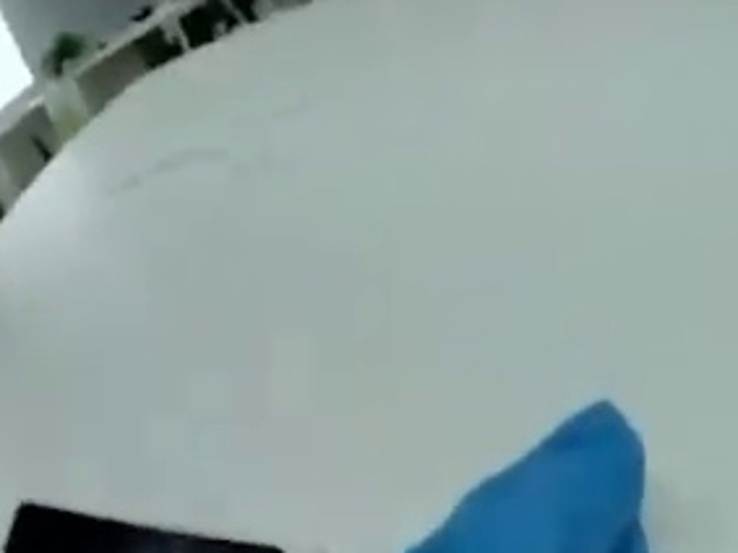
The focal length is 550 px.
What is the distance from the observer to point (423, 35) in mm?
567

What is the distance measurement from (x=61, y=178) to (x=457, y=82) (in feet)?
2.266

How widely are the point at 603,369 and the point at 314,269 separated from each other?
169mm

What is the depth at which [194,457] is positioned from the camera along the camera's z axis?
0.242 meters

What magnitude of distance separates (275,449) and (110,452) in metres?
0.117

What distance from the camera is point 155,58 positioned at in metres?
3.910

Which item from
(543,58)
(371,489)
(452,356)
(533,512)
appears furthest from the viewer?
(543,58)

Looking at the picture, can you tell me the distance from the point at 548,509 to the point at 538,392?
0.087 metres

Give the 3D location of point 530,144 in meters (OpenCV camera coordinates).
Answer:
(0.095, -0.084, 0.323)

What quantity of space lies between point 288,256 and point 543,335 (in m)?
0.167

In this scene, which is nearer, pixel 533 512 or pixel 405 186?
pixel 533 512

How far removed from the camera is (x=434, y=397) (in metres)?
0.212

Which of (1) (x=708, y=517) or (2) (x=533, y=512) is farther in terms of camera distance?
(1) (x=708, y=517)

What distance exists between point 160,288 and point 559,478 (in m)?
0.320

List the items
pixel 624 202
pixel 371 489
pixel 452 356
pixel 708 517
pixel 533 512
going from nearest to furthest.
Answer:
pixel 533 512 < pixel 708 517 < pixel 371 489 < pixel 452 356 < pixel 624 202

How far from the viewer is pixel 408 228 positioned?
30.0 cm

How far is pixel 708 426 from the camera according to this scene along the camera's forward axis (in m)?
0.157

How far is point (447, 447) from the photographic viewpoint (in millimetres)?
194

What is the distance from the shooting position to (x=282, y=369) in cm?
25.9

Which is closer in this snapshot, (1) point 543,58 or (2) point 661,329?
(2) point 661,329

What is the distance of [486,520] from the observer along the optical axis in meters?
0.119

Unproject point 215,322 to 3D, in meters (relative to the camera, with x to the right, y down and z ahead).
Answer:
(-0.090, 0.023, 0.310)

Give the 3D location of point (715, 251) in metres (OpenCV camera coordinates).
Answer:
(0.152, -0.017, 0.211)
